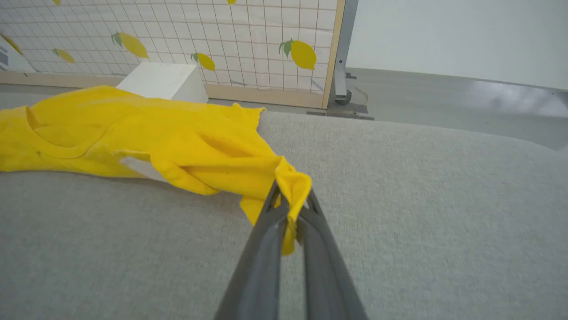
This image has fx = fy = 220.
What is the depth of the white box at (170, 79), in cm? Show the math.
Real span ≈ 25.3 cm
Edge pixels: (127, 76), (203, 83)
Span in pixels = √((203 - 127)² + (83 - 76)²) = 76 px
Depth = focal length · real span / span in pixels = 220 · 25.3 / 76 = 73.2 cm
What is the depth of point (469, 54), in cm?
75.1
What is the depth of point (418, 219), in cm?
18.8
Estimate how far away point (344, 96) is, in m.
0.774
